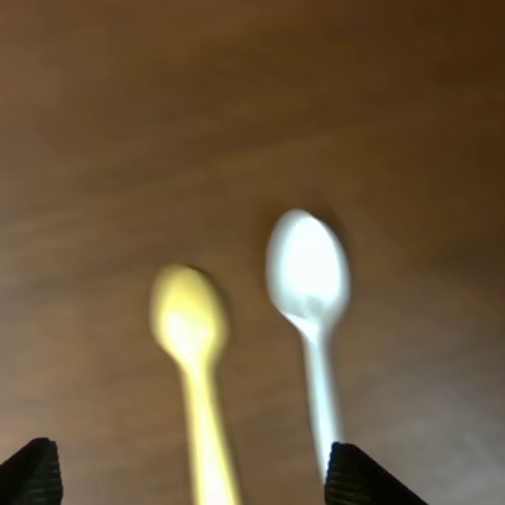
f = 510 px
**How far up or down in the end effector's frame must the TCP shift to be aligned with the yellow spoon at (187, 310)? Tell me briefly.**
It's 5.6 centimeters down.

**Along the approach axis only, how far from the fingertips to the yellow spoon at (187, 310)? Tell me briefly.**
Estimated 16.6 centimeters.

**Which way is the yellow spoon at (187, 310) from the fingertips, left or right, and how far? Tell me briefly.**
Roughly 0.3 centimeters to the left.

